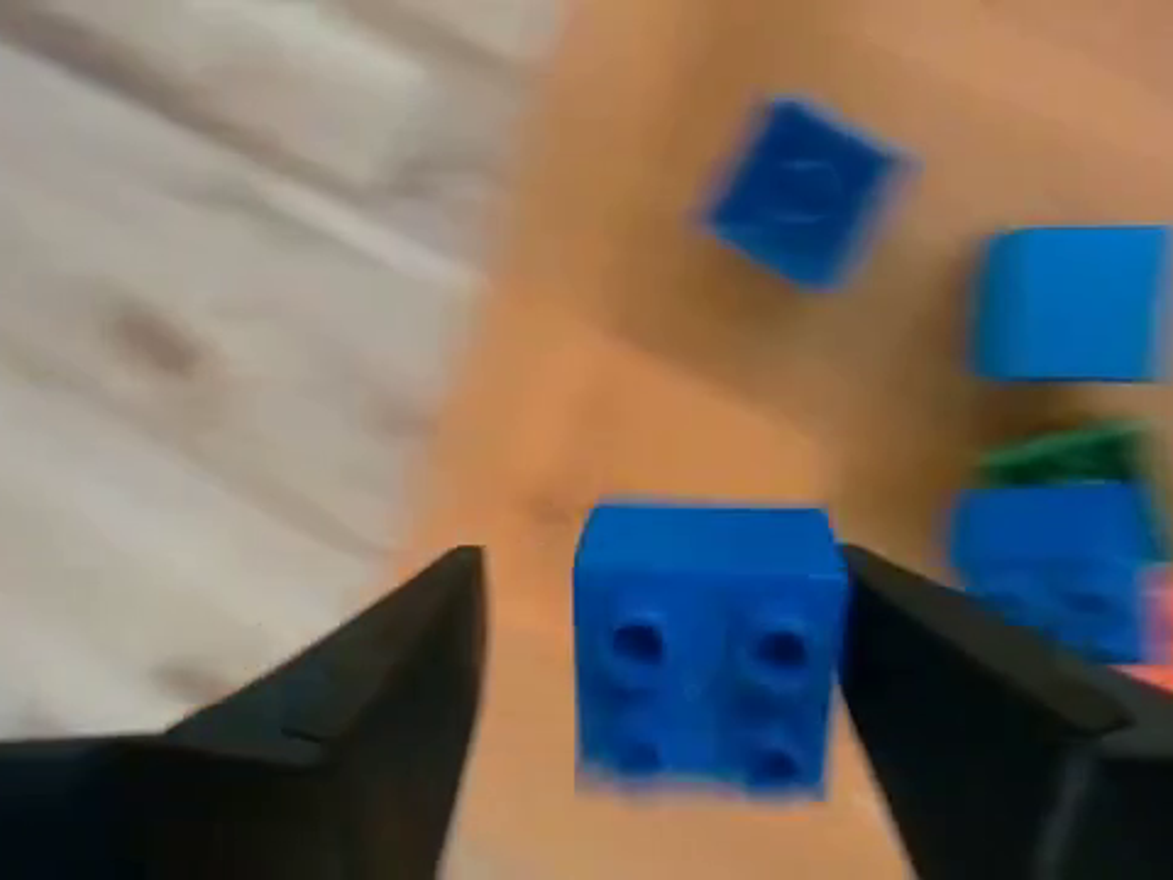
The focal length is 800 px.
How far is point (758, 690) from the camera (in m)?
0.093
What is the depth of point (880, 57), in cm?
18.4
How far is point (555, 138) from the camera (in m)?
0.209
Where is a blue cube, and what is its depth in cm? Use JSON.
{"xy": [1076, 297], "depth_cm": 15.2}
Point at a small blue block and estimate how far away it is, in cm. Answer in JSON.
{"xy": [712, 590], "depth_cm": 9.0}
